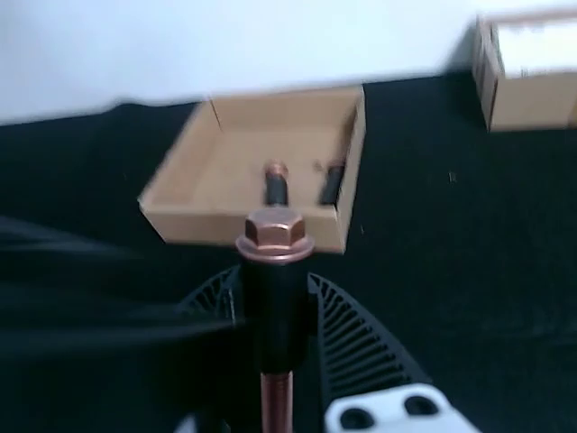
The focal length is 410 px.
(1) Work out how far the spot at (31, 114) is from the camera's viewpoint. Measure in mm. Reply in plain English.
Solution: In this image, the depth of the spot at (31, 114) is roughly 526 mm.
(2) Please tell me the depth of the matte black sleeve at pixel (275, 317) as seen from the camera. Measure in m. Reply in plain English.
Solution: The matte black sleeve at pixel (275, 317) lies at roughly 0.113 m from the camera.
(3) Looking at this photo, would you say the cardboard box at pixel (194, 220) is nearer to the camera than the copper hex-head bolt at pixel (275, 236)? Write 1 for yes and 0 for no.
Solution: 0
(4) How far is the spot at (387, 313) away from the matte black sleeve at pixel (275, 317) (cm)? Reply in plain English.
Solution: The estimated distance from the matte black sleeve at pixel (275, 317) to the spot at (387, 313) is 16.5 cm.
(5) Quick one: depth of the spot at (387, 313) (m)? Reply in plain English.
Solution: From where the picture was taken, the spot at (387, 313) is about 0.259 m away.
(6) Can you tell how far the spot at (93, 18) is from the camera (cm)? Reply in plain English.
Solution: The z-distance from the camera to the spot at (93, 18) is 43.1 cm.
